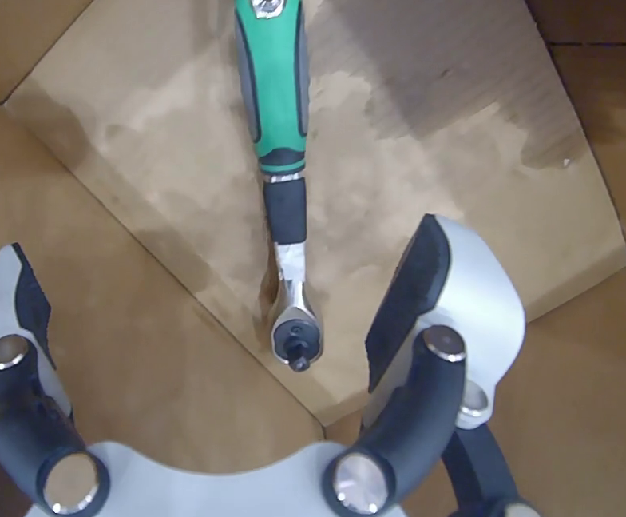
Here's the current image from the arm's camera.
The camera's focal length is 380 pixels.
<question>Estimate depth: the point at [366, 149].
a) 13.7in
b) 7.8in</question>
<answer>b) 7.8in</answer>
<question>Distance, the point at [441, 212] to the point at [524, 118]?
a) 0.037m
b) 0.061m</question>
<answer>b) 0.061m</answer>
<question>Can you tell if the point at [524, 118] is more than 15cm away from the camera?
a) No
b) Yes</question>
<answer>b) Yes</answer>
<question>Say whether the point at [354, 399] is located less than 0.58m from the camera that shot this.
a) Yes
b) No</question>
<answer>a) Yes</answer>
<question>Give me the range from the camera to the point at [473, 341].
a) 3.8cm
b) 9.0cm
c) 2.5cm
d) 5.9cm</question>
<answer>b) 9.0cm</answer>
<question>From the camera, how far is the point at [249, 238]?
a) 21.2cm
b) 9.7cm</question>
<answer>a) 21.2cm</answer>
